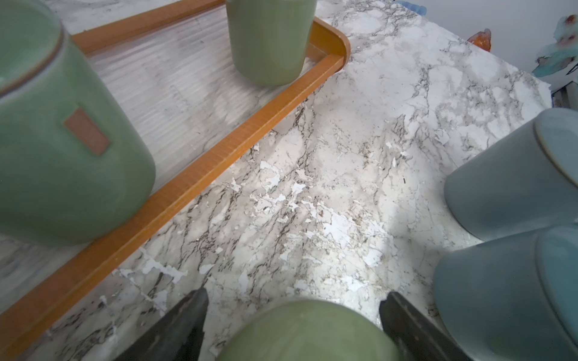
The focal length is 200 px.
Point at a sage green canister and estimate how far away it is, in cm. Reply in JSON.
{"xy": [269, 25], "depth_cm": 14.6}
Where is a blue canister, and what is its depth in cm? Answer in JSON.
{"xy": [512, 192], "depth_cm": 16.0}
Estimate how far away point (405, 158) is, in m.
0.23
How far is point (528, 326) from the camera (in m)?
0.10
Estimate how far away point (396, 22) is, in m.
0.38
